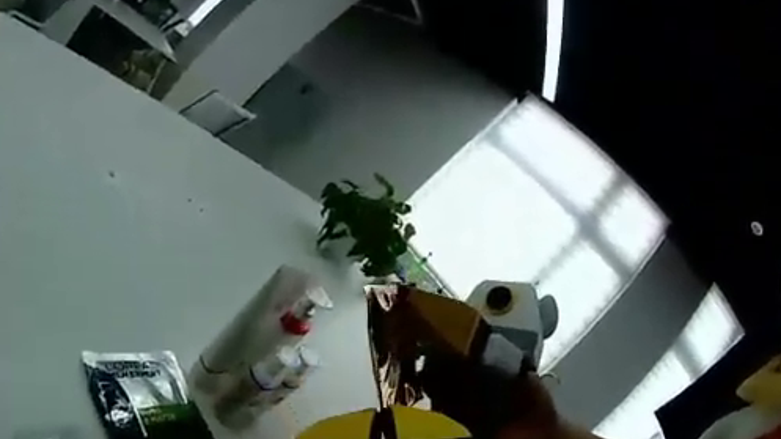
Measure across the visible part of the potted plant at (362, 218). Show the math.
Actual size: about 36.0 cm
Edges: (322, 193), (406, 246)
Size in the image = sqrt((406 - 322)^2 + (246 - 193)^2) = 99 px
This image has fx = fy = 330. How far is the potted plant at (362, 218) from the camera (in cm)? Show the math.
Depth = focal length * actual size / size in the image = 330 * 36.0 / 99 = 120.0 cm
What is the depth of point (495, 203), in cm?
255.5
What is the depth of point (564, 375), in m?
2.08
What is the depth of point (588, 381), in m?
2.00
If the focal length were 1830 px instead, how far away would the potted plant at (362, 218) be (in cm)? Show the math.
Depth = focal length * actual size / size in the image = 1830 * 36.0 / 99 = 665.5 cm
